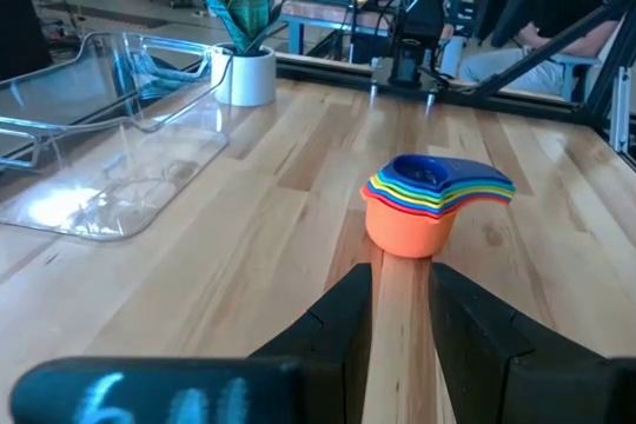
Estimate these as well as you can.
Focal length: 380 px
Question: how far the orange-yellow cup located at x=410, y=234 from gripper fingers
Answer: 21.1cm

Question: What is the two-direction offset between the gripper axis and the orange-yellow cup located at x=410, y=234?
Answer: 2.3cm right and 6.9cm down

